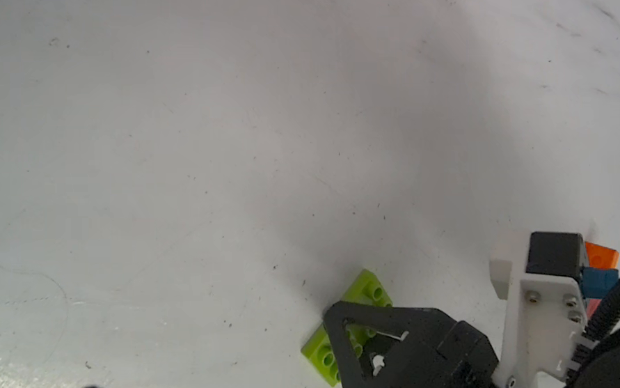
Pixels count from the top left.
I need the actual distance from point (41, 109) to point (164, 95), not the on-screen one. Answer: 0.051m
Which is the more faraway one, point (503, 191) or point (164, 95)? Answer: Point (503, 191)
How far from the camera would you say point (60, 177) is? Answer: 0.196m
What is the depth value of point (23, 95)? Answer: 0.181m
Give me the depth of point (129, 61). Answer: 0.201m
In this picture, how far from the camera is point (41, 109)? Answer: 0.186m
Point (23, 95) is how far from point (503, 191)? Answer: 0.362m
